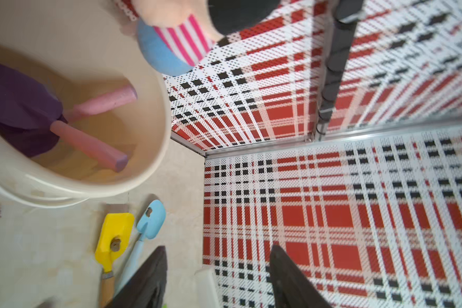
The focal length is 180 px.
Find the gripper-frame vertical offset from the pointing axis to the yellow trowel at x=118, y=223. 0.192 m down.
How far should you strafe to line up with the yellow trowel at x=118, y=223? 0.204 m left.
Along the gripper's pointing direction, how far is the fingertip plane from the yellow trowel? 0.203 m.
